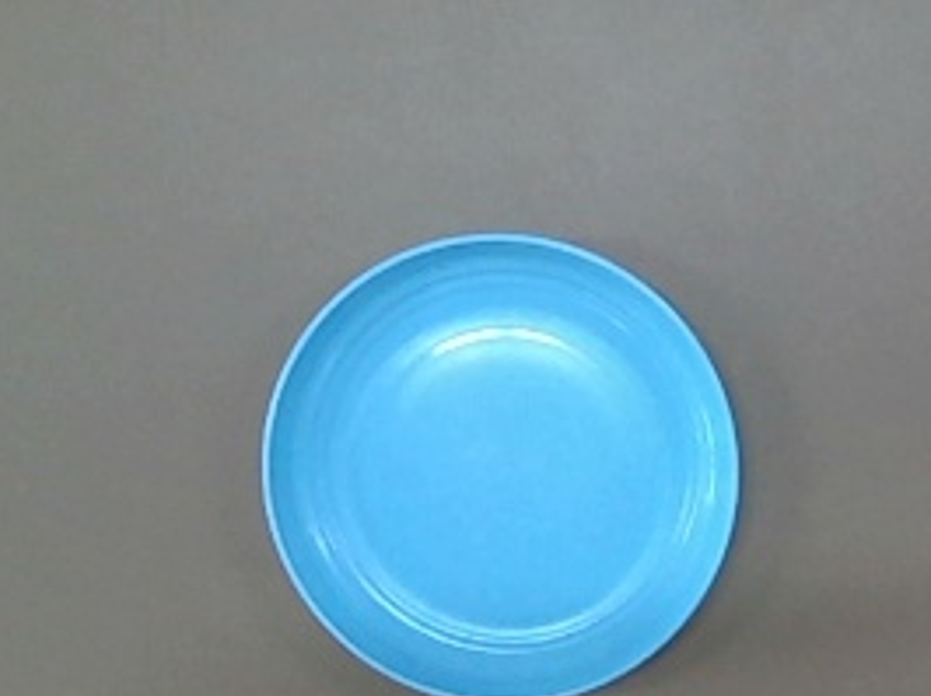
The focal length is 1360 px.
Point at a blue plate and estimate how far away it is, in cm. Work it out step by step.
Location: (502, 449)
Edges: (264, 470), (736, 470)
Size in pixels = 736 - 264 = 472 px
Real size ≈ 19.7 cm
Distance = focal length · real size / size in pixels = 1360 · 19.7 / 472 = 56.8 cm
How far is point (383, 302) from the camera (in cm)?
56.7
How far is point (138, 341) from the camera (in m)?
0.58
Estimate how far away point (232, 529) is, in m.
0.59
